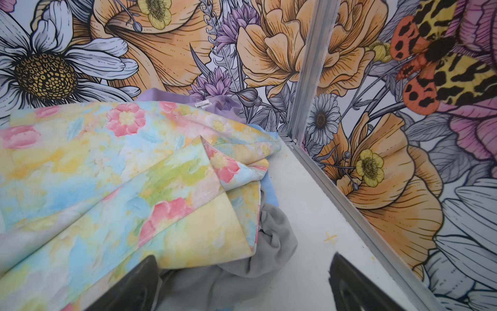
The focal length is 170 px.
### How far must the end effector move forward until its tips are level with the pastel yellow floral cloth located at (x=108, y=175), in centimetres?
10.7 centimeters.

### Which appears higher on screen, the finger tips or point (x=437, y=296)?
The finger tips.

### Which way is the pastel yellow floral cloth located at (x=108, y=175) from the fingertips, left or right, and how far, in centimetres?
Left: 14.8 centimeters.

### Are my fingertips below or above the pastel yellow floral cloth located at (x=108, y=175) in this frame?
Below.

